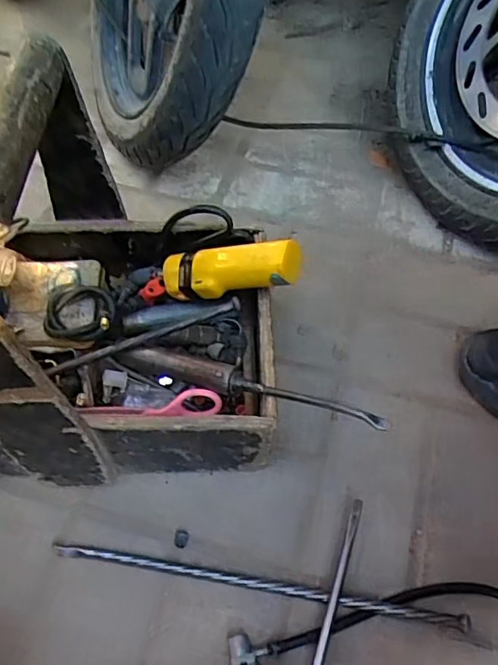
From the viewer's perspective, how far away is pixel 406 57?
64.2cm

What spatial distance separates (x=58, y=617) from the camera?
421 mm

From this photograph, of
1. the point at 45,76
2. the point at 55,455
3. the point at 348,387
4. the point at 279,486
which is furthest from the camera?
the point at 348,387

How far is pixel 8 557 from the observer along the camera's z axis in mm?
440

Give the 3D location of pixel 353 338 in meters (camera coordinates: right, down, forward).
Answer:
(0.116, 0.007, 0.575)

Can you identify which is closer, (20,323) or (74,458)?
(74,458)

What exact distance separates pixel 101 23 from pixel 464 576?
2.561 ft

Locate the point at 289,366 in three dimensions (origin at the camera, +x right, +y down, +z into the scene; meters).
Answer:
(0.043, 0.035, 0.549)

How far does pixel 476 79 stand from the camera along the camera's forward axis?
594mm

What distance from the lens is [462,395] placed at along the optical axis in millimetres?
537

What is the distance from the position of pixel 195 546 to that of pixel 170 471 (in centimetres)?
6.9

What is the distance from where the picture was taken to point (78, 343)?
1.617ft

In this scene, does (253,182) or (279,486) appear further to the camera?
(253,182)

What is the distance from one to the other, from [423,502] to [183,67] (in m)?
0.471

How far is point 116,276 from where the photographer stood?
1.860ft

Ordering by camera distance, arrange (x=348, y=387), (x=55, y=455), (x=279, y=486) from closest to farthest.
1. (x=55, y=455)
2. (x=279, y=486)
3. (x=348, y=387)

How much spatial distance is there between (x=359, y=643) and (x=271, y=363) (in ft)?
0.760

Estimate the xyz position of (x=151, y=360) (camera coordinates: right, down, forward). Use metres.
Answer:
(-0.087, 0.026, 0.468)

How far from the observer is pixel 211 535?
45.6cm

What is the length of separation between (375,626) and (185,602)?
15.4 cm

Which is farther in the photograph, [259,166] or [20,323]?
[259,166]

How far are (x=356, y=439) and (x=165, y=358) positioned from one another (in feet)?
0.648

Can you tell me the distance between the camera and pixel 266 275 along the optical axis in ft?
1.477
